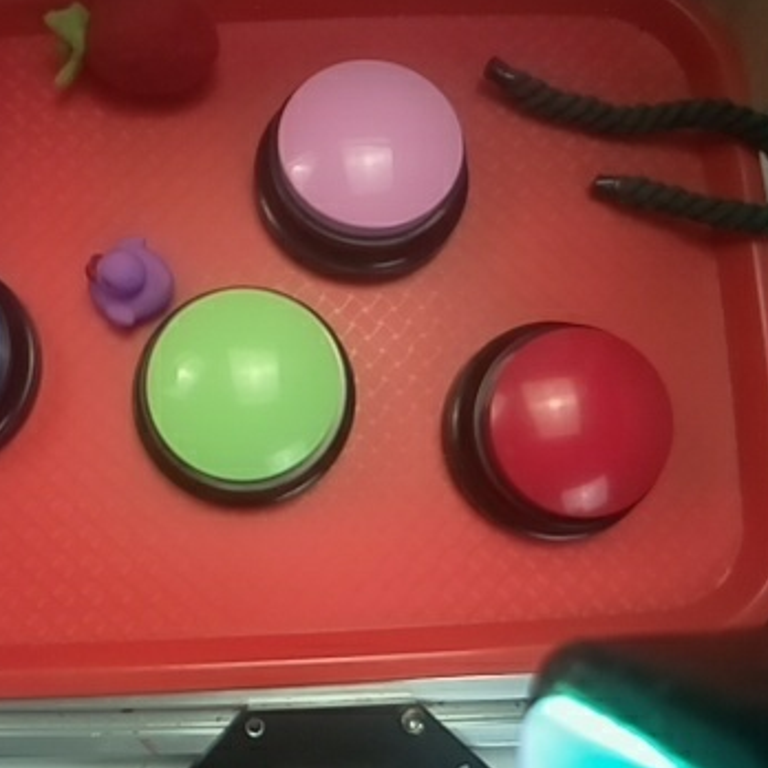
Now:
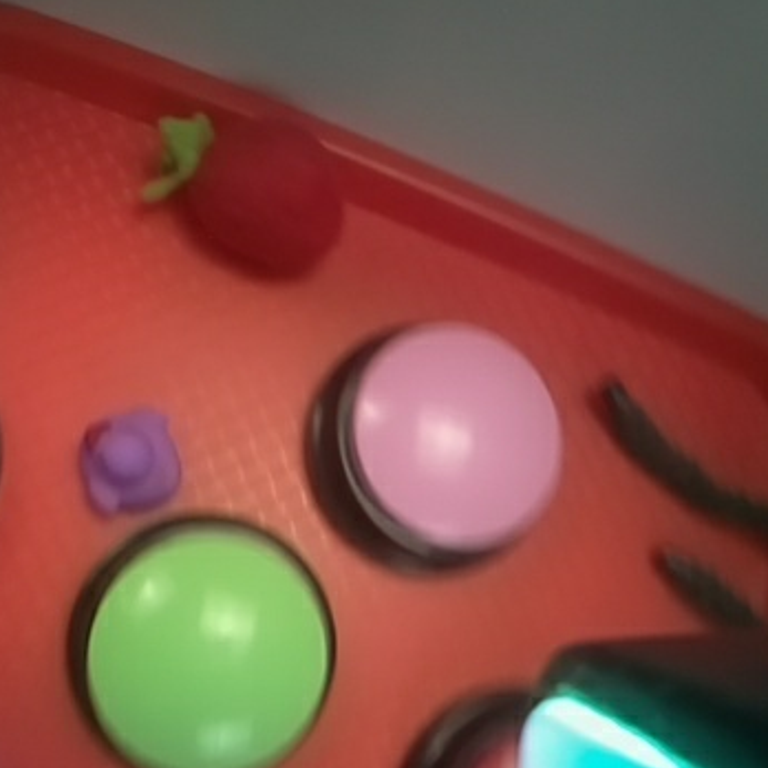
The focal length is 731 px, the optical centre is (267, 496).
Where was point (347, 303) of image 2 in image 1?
[250, 96]
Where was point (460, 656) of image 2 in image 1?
[454, 330]
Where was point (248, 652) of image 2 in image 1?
[271, 370]
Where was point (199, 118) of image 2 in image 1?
[73, 5]
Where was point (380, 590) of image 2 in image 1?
[367, 304]
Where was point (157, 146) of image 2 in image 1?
[52, 45]
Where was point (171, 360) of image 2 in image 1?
[130, 200]
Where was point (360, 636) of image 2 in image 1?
[366, 346]
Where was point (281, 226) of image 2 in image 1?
[169, 54]
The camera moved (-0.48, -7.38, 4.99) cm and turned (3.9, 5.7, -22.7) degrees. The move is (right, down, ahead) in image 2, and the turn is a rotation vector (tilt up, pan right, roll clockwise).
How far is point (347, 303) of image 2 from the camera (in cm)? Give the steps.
Match in image 1: (250, 96)
Lens distortion: too large to triangulate
Estimated depth ≈ 26.5 cm
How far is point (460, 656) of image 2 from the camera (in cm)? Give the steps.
Match in image 1: (454, 330)
Lens distortion: small
With the camera's turn undone = (454, 330) rotated by (-3.9, -5.7, 22.7) degrees = (417, 451)
Parallax in y = 451 - 656 = -205 px
Pixels from centre = 451 - 496 = -45 px
Depth = (focal length × move down - pixels from centre × move ahead) / parallax = (731 × (-7.38) - (-45) × 4.99) / (-205) = (-5394.78 - (-224.55)) / (-205) = -5170.23 / (-205) = 25.2 cm
